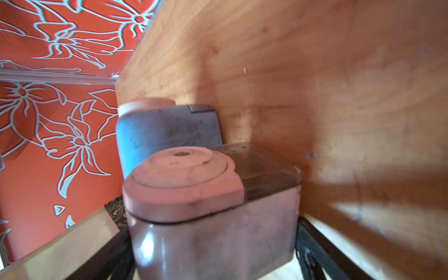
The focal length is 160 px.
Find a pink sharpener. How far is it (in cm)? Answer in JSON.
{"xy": [211, 194], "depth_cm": 6.3}
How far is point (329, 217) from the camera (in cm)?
8.9
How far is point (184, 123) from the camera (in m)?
0.135
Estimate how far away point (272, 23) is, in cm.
9.9
